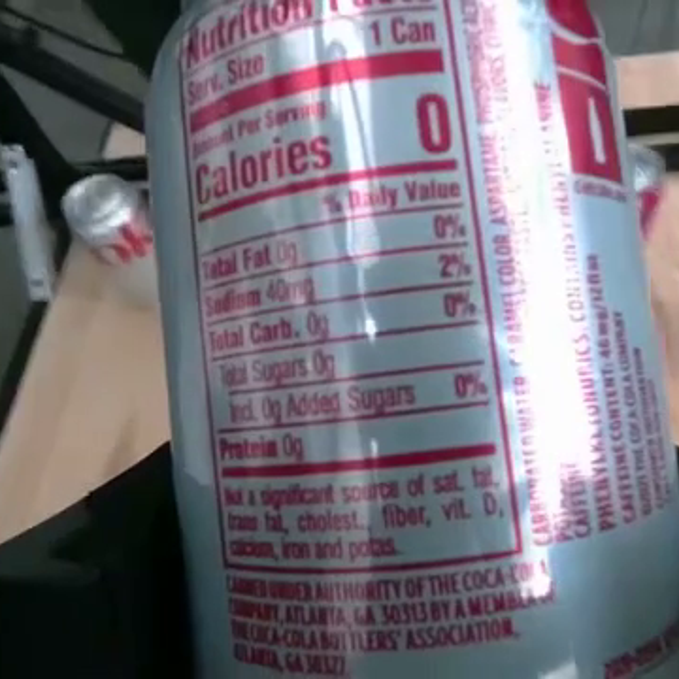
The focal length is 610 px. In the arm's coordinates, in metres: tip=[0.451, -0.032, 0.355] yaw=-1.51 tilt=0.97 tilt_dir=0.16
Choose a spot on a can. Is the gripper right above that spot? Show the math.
Can: pixel (402, 340)
Where the gripper would land: (434, 443)
Error right in the image ≈ -0.002 m
Error up in the image ≈ -0.011 m, ignoring height (the point only appears above the landing spot because of the viewpoint)
Image right, in the arm's axes = (cos(yaw), sin(yaw)) = (cos(-1.51), sin(-1.51)) = (0.061, -0.998)
Image up, in the arm's axes = (-sin(yaw), cos(yaw)) = (0.998, 0.061)
Move = error right * image right + error up * image up = -0.002 * (0.061, -0.998) + (-0.011) * (0.998, 0.061) = (-0.011, 0.001) m
Target = tip + move = (0.451, -0.032) + (-0.011, 0.001) = (0.440, -0.031) m
Length of the move = sqrt((-0.011)^2 + 0.001^2) = 0.011 m
Lined up (within 0.02 m)? 0.011 < 0.02, so yes
